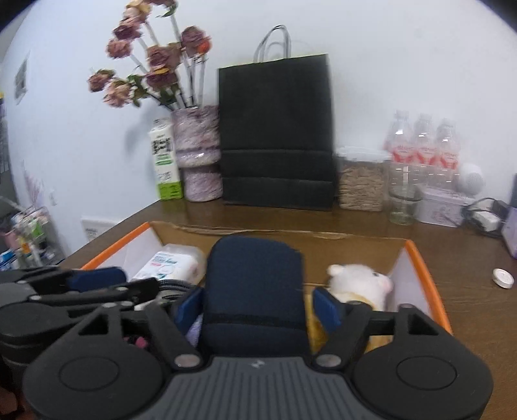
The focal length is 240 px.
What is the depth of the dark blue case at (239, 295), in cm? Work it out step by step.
Physical size ≈ 5.5 cm
Edge pixels: (203, 294), (304, 299)
Size in the image = sqrt((304 - 203)^2 + (299 - 294)^2) = 101 px
Distance from the camera = focal length * physical size / size in the image = 240 * 5.5 / 101 = 13.1 cm
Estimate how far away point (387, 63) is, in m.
0.39
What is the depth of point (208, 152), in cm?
53.8
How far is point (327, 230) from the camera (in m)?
0.42
